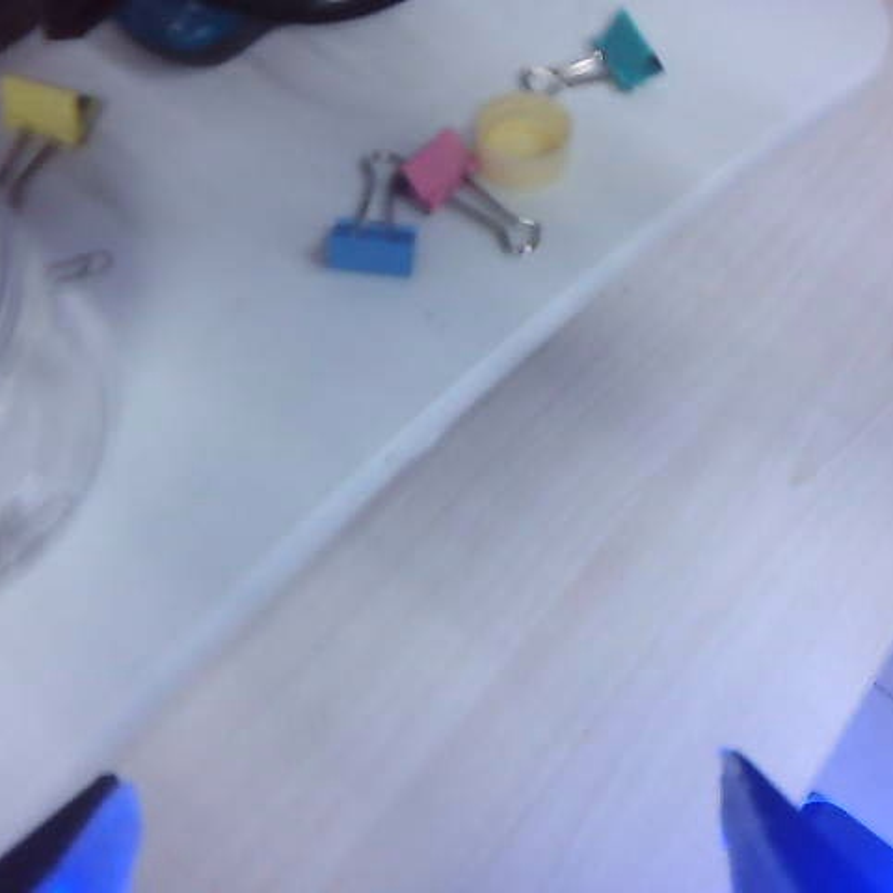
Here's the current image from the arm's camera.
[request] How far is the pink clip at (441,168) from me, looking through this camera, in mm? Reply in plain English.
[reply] The depth at the pink clip at (441,168) is 272 mm.
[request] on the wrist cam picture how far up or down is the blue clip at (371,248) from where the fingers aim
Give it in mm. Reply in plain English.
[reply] Aligning the fingers with the blue clip at (371,248), as seen in the wrist camera, takes a vertical move of 9 mm up.
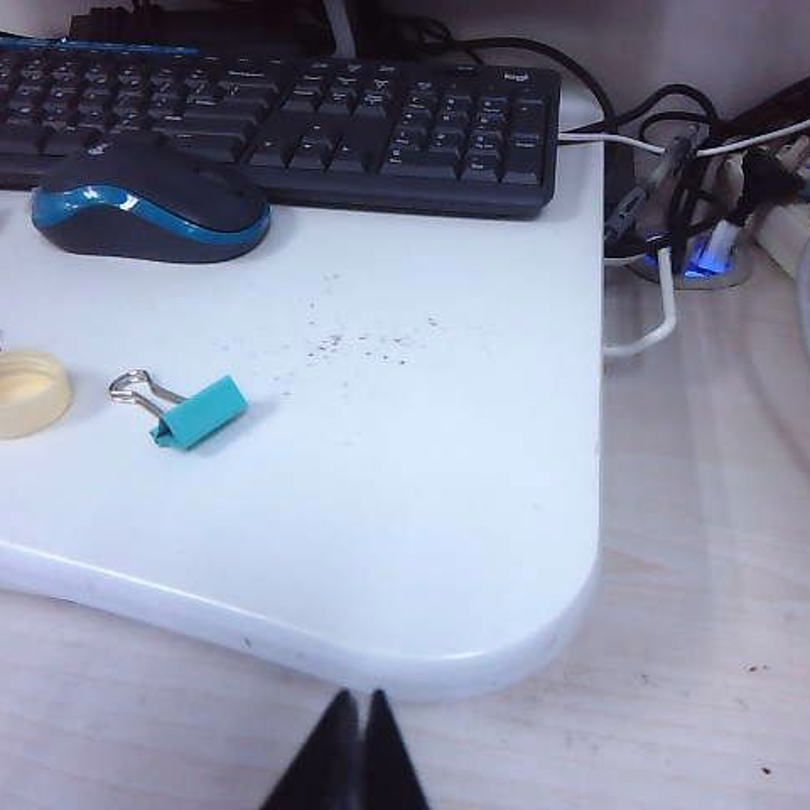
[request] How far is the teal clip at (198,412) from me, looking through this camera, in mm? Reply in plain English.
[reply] The depth at the teal clip at (198,412) is 231 mm.
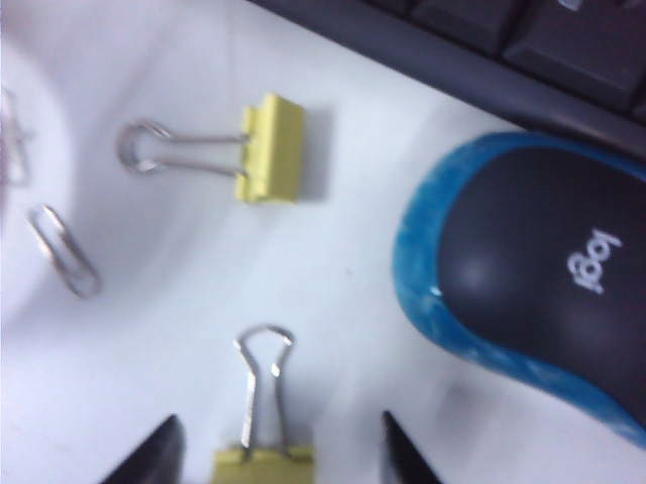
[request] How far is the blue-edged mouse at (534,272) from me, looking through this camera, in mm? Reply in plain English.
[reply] The depth at the blue-edged mouse at (534,272) is 89 mm.
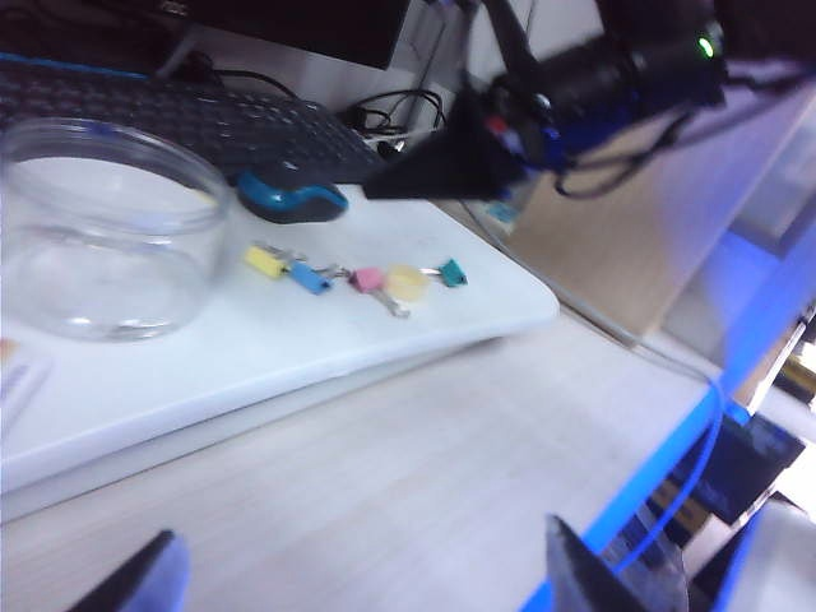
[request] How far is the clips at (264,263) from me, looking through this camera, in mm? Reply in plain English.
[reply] The depth at the clips at (264,263) is 374 mm.
